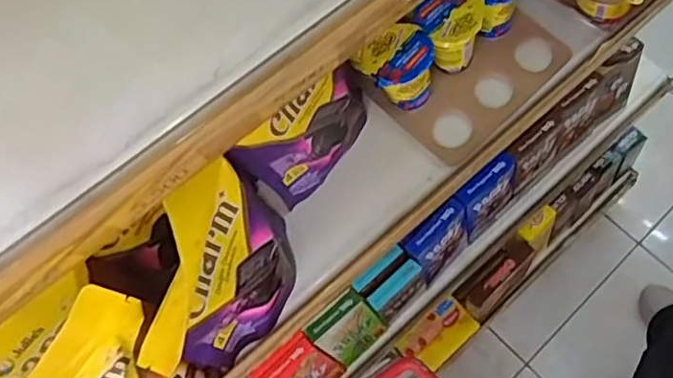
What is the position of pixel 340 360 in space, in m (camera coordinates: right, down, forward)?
(0.011, 0.228, 0.799)

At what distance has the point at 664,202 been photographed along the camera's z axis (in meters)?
1.28

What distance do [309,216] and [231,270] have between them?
0.13m

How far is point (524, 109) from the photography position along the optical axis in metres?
0.57

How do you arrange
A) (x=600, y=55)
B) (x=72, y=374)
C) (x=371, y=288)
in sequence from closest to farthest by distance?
(x=72, y=374), (x=600, y=55), (x=371, y=288)

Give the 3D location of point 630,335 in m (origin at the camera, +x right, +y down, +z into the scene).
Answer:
(0.659, 0.332, 1.219)

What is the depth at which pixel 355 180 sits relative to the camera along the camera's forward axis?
588 millimetres

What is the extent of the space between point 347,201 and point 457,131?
13.2 centimetres

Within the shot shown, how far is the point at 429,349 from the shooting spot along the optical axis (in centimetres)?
111.1

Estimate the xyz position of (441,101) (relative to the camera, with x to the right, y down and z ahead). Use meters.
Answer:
(0.110, -0.091, 0.596)

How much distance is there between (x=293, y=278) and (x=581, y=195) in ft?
2.42

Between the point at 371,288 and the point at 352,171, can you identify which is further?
the point at 371,288

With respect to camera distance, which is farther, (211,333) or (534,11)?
(534,11)

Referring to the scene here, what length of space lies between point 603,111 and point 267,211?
0.58 meters

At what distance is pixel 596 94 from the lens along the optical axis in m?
0.77

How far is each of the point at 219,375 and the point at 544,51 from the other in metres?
0.44

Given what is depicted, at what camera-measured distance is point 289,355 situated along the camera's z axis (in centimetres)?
71.6

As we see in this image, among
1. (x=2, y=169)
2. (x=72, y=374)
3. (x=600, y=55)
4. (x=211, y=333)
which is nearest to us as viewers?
(x=2, y=169)

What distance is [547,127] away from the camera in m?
0.74

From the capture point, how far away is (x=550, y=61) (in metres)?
0.58

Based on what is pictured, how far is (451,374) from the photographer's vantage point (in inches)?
46.14

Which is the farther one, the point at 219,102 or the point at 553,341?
the point at 553,341

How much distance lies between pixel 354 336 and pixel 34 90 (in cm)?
53.5
